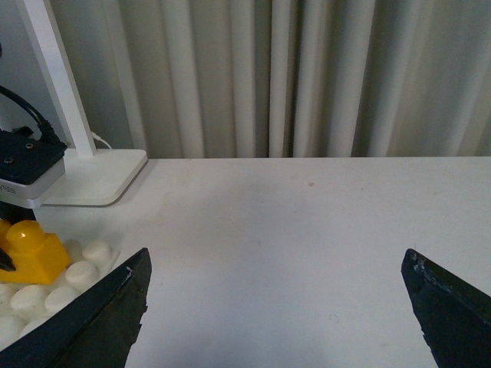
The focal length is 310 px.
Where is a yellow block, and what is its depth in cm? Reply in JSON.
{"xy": [31, 248], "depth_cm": 26.0}
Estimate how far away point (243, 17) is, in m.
0.464
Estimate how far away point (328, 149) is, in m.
0.581
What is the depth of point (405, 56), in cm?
47.5
